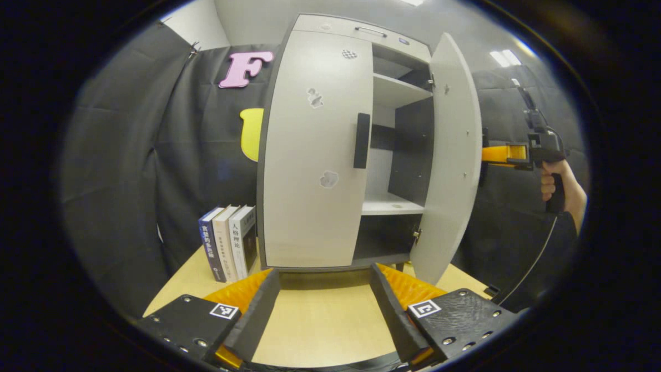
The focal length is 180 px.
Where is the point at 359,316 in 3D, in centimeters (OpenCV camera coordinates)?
(10.1, 47.8, 41.9)

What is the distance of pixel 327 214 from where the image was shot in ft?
1.54

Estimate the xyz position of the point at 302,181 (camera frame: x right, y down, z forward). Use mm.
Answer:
(-70, -13, 433)

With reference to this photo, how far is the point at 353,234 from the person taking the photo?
50.4 centimetres

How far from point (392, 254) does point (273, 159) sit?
0.57 m

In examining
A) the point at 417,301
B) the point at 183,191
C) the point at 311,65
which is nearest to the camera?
the point at 417,301

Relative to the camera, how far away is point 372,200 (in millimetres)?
634

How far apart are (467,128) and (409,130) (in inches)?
12.27

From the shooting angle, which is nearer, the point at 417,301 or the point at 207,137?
the point at 417,301

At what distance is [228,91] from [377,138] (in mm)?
878

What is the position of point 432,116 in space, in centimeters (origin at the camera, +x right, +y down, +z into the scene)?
(35.3, -26.7, 49.7)

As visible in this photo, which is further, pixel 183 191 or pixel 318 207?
pixel 183 191

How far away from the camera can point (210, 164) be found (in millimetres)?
789

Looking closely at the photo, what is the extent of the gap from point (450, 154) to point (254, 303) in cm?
54.5

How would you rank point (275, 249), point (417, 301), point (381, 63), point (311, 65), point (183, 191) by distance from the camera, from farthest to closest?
point (183, 191) > point (381, 63) > point (275, 249) > point (311, 65) > point (417, 301)

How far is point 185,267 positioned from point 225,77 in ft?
3.79

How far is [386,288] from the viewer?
10.5 cm

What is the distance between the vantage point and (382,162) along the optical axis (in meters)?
0.77

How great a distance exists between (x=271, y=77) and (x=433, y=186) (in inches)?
23.37

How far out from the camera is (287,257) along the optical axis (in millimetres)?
478

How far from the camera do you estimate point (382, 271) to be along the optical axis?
132 millimetres

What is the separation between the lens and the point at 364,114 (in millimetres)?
392

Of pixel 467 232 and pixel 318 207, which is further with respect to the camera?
pixel 467 232
